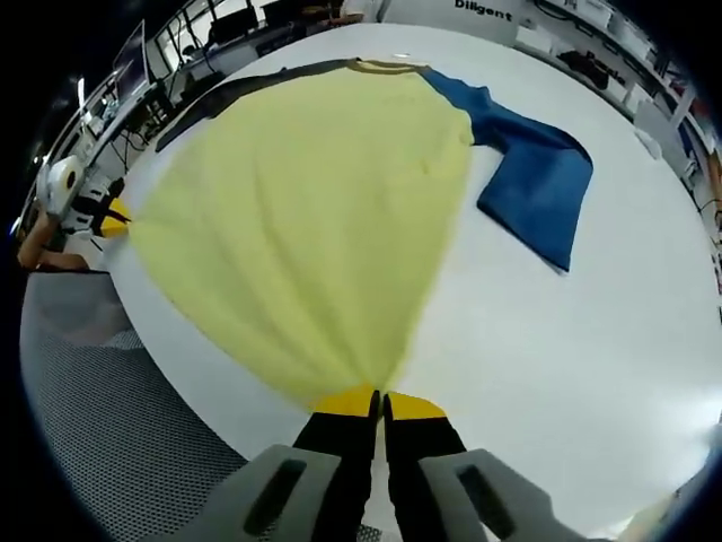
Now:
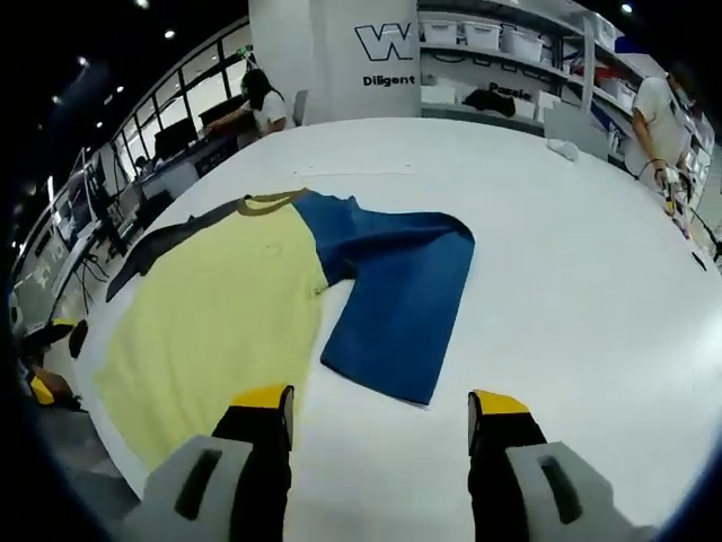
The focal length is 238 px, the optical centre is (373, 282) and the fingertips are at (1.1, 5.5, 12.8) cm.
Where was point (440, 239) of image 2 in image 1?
[568, 151]
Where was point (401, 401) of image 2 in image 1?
[544, 262]
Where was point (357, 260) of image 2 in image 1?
[503, 133]
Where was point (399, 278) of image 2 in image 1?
[544, 162]
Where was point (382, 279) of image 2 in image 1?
[530, 156]
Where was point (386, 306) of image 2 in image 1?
[535, 178]
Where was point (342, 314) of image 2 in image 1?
[497, 170]
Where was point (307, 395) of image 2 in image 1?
[457, 234]
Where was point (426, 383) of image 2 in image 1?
[566, 252]
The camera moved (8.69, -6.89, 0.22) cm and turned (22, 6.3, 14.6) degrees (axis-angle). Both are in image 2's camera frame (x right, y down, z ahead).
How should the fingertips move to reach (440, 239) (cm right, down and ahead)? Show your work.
Same point in image 1: (568, 151)
Lens distortion: too large to triangulate
Estimated depth ≈ 22.0 cm
Right of the camera ≈ 6.4 cm
Down from the camera ≈ -4.1 cm
From the fingertips = (right, down, depth) - fingertips = (6.4, -4.1, 22.0) - (1.1, 5.5, 12.8) = (5.3, -9.6, 9.2) cm
Would closing now pinch that exact spot? no
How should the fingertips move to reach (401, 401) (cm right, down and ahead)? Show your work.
Same point in image 1: (544, 262)
Lens distortion: too large to triangulate
Estimated depth ≈ 14.7 cm
Right of the camera ≈ 1.9 cm
Down from the camera ≈ 8.1 cm
From the fingertips = (right, down, depth) - fingertips = (1.9, 8.1, 14.7) - (1.1, 5.5, 12.8) = (0.8, 2.6, 1.9) cm
Would closing now pinch that exact spot? no
